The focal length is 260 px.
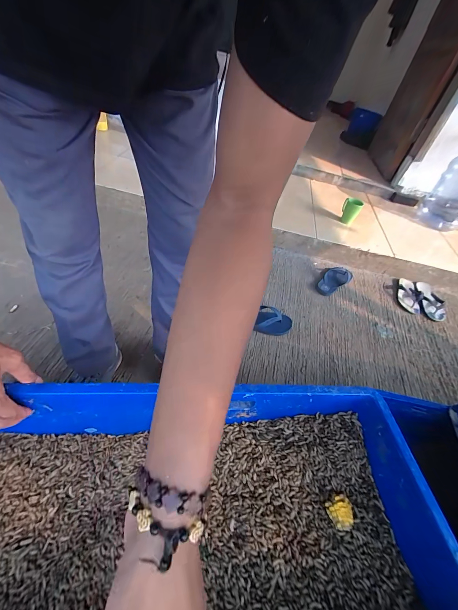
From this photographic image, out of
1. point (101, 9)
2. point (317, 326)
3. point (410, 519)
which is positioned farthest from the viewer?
point (317, 326)

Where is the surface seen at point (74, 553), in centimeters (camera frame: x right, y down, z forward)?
(-21.9, 35.1, 37.4)

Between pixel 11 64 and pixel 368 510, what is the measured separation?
0.776 metres

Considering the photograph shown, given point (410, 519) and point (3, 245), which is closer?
point (410, 519)

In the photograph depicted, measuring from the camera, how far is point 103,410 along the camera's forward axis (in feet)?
1.362

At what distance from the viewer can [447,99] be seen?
1468 mm

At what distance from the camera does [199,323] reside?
199 millimetres

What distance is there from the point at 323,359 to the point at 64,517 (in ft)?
2.694

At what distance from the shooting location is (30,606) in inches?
13.21

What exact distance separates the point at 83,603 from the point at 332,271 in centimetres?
130.7

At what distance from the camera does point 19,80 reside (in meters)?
0.324

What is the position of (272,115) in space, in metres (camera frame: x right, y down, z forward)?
(0.029, -0.125, 0.175)

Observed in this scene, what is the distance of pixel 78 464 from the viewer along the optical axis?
43.9cm

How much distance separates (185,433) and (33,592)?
1.344 feet

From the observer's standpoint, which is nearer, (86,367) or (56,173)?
(56,173)

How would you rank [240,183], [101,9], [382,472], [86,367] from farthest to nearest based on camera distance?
1. [86,367]
2. [382,472]
3. [101,9]
4. [240,183]

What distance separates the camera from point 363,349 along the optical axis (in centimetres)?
101.5

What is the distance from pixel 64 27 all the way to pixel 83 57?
0.093 feet

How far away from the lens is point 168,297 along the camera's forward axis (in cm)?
60.8

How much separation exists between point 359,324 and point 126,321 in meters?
0.918

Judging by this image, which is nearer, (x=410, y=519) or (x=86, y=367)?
(x=410, y=519)

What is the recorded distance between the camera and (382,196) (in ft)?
5.985

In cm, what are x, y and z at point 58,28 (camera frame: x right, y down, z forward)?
(-20.1, -32.6, 31.2)
